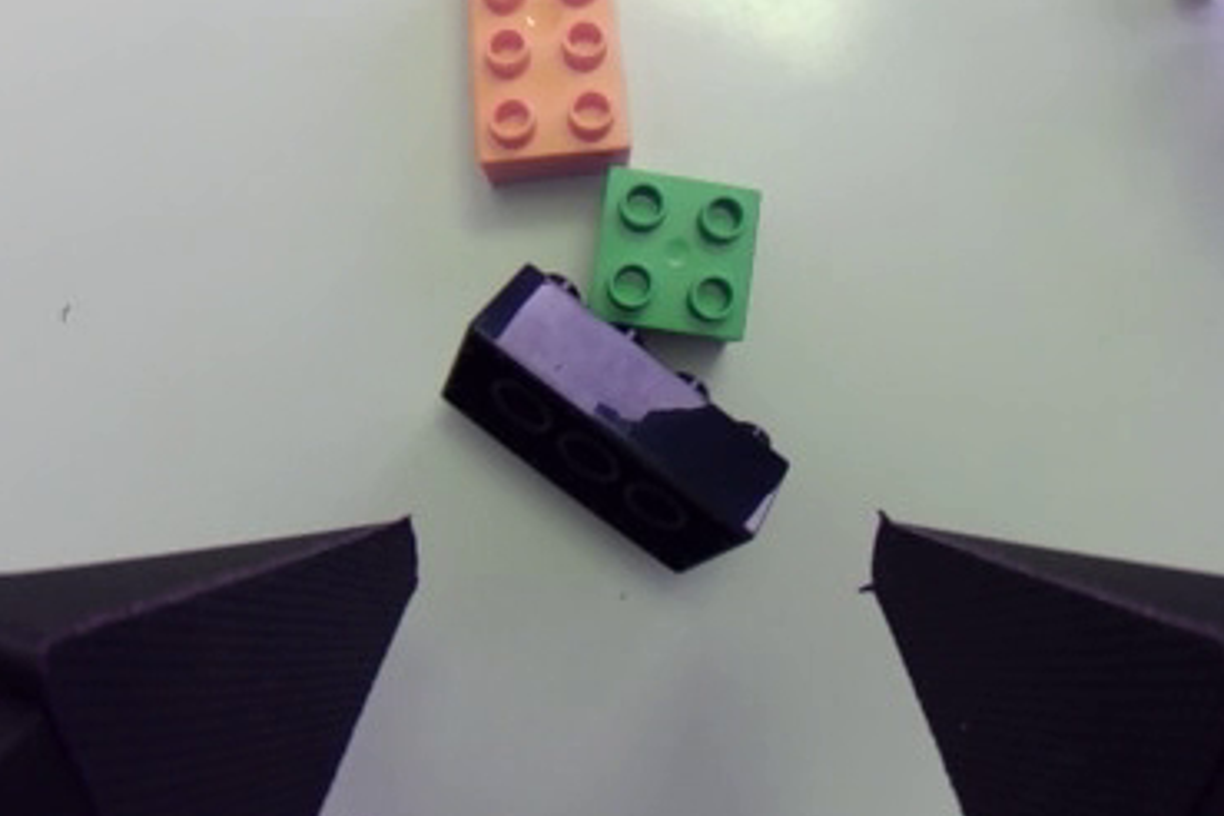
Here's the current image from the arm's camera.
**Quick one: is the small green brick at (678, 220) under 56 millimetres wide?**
yep

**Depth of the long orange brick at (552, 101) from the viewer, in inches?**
The camera is 5.8 inches from the long orange brick at (552, 101).

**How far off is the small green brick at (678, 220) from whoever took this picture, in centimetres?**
14.8 centimetres, roughly.

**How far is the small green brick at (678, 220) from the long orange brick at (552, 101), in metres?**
roughly 0.036 metres

